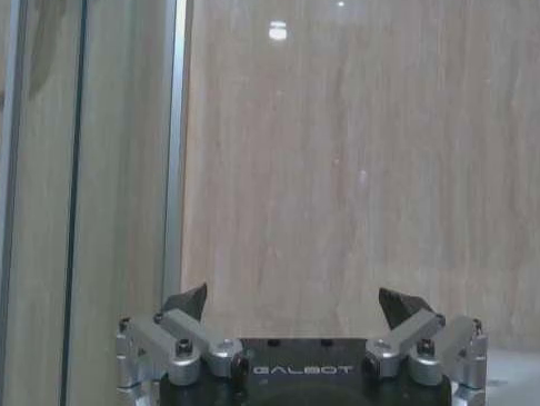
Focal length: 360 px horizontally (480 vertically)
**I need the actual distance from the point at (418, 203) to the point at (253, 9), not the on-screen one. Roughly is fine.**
roughly 52 cm

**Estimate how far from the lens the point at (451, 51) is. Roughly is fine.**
roughly 84 cm

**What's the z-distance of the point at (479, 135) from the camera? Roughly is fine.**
roughly 84 cm

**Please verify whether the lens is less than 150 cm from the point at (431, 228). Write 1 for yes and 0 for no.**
1

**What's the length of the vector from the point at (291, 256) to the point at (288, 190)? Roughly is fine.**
roughly 11 cm

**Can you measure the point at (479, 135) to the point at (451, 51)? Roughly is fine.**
roughly 16 cm

